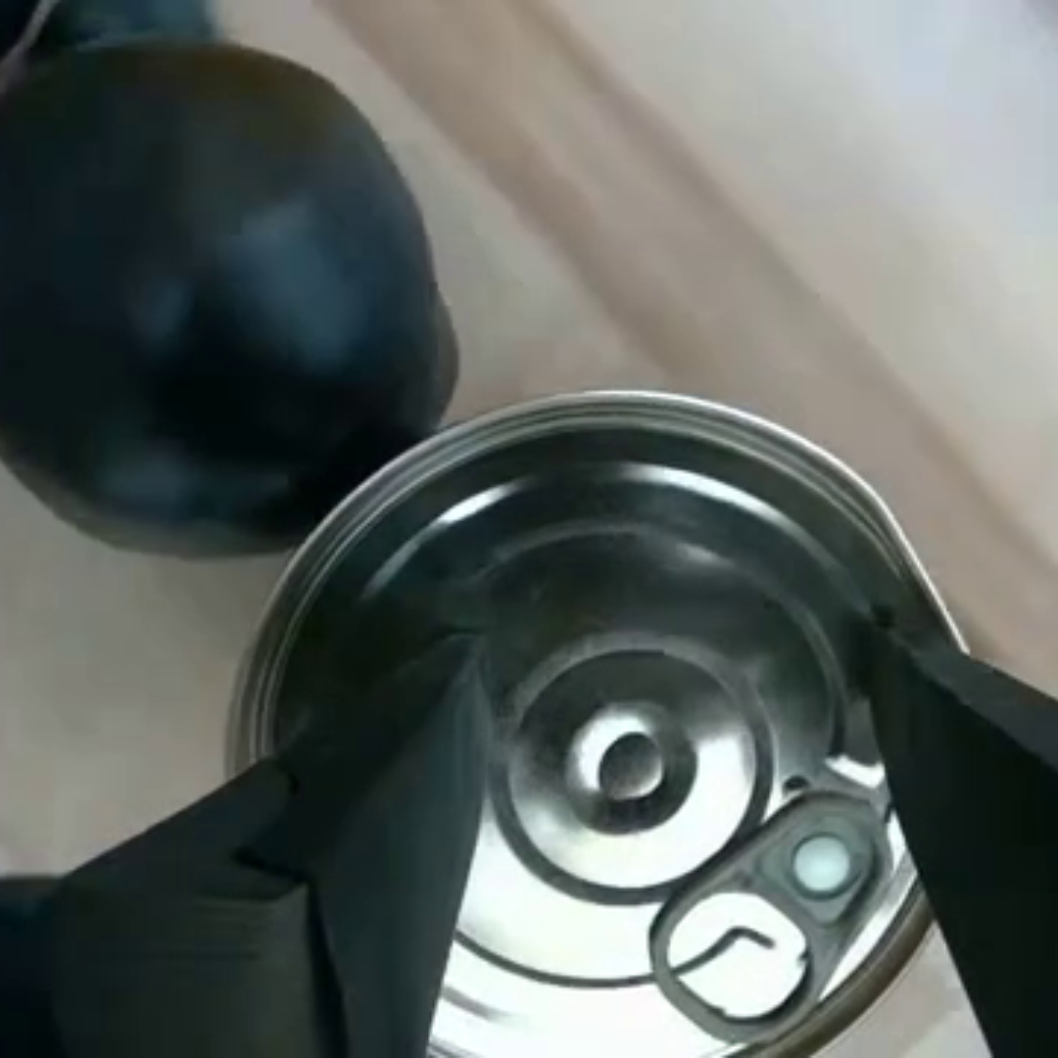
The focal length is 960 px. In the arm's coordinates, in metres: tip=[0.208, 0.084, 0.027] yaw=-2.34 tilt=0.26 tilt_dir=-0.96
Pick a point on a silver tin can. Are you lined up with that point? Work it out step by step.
Silver tin can: at (697, 915)
Spot straight below the gripper: (704, 684)
Error right in the picture ≈ 0.000 m
Error up in the picture ≈ -0.027 m
Picture right, in the arm's axes = (cos(yaw), sin(yaw)) = (cos(-2.34), sin(-2.34)) = (-0.696, -0.718)
Picture up, in the arm's axes = (-sin(yaw), cos(yaw)) = (0.718, -0.696)
Move = error right · picture right + error up · picture up = 0.000 · (-0.696, -0.718) + (-0.027) · (0.718, -0.696) = (-0.019, 0.019) m
Goal = tip + move = (0.208, 0.084) + (-0.019, 0.019) = (0.189, 0.103) m
Distance to move = √((-0.019)² + 0.019²) = 0.027 m
Lined up (within 0.02 m)? 0.027 ≥ 0.02, so no
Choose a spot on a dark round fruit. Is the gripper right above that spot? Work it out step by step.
Dark round fruit: at (189, 333)
Spot straight below the gripper: (704, 684)
Error right in the picture ≈ -0.052 m
Error up in the picture ≈ 0.038 m
Picture right, in the arm's axes = (cos(yaw), sin(yaw)) = (cos(-2.34), sin(-2.34)) = (-0.696, -0.718)
Picture up, in the arm's axes = (-sin(yaw), cos(yaw)) = (0.718, -0.696)
Move = error right · picture right + error up · picture up = -0.052 · (-0.696, -0.718) + 0.038 · (0.718, -0.696) = (0.063, 0.011) m
Goal = tip + move = (0.208, 0.084) + (0.063, 0.011) = (0.271, 0.095) m
Distance to move = √(0.063² + 0.011²) = 0.064 m
Lined up (within 0.02 m)? 0.064 ≥ 0.02, so no
